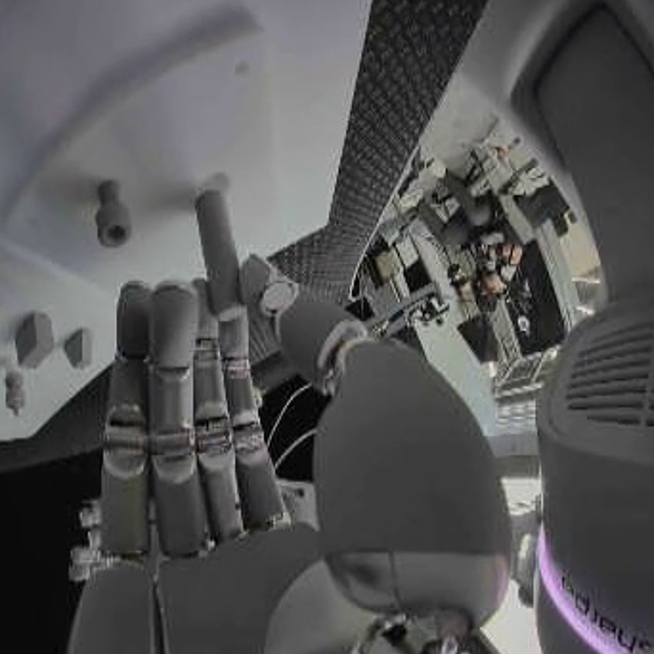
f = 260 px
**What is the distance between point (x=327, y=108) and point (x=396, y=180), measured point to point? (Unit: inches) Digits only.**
5.7

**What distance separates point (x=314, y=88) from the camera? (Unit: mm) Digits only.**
105

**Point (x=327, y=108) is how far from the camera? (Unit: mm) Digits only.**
120

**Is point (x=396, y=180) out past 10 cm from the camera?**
yep

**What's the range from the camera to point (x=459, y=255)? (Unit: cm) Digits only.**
264.9

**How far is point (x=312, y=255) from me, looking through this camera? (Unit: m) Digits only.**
0.282

